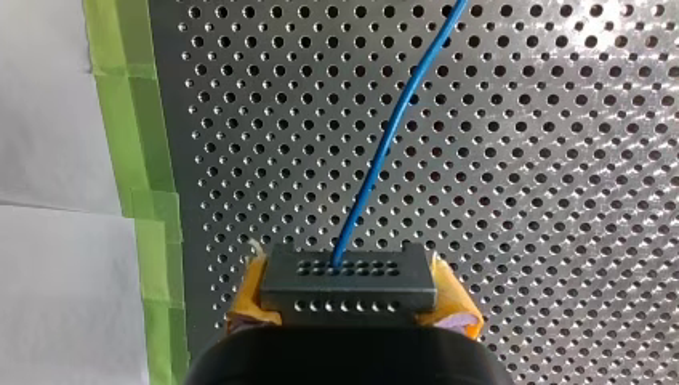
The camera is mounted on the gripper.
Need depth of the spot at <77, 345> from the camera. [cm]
around 48.9 centimeters

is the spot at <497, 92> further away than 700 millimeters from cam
no

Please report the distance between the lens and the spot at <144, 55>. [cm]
around 36.6 centimeters

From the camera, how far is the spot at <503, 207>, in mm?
around 387 millimeters

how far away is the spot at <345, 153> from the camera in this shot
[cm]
around 38.1 centimeters

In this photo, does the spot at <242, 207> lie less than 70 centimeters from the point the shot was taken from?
yes

